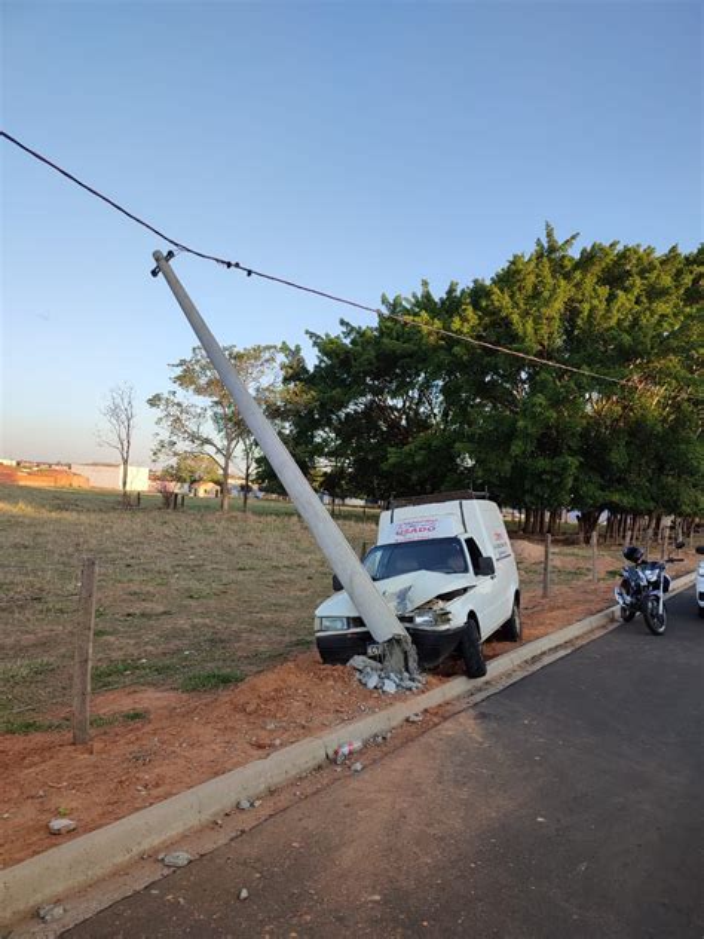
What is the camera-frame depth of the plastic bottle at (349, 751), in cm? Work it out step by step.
Edge pixels: (336, 764), (361, 741)
Actual size parallel to the image plane ≈ 26.4 cm
Apparent size = sqrt((361 - 336)^2 + (764 - 741)^2) = 34 px
Focal length ≈ 710 px
Distance = focal length * actual size / apparent size = 710 * 26.4 / 34 = 551.3 cm
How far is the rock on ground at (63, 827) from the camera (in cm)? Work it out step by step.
Edge pixels: (47, 827), (76, 825)
Actual size parallel to the image plane ≈ 16.0 cm
Apparent size = sqrt((76 - 47)^2 + (827 - 825)^2) = 29 px
Distance = focal length * actual size / apparent size = 710 * 16.0 / 29 = 391.7 cm
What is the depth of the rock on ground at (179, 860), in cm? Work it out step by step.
Edge pixels: (162, 860), (192, 859)
Actual size parallel to the image plane ≈ 15.9 cm
Apparent size = sqrt((192 - 162)^2 + (860 - 859)^2) = 30 px
Distance = focal length * actual size / apparent size = 710 * 15.9 / 30 = 376.3 cm
